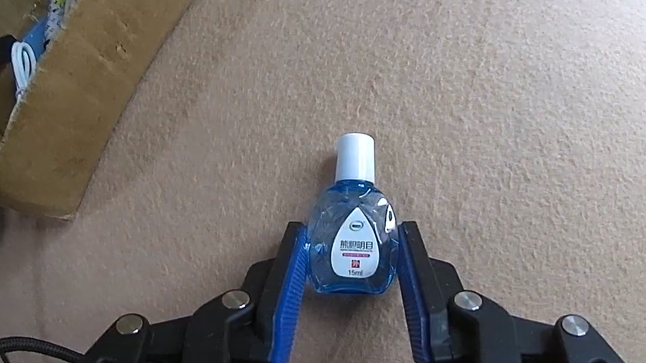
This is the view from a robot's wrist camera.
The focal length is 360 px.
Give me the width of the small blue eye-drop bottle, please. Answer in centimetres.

2.7

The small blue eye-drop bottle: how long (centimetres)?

5.5

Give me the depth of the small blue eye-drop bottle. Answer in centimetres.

10.9

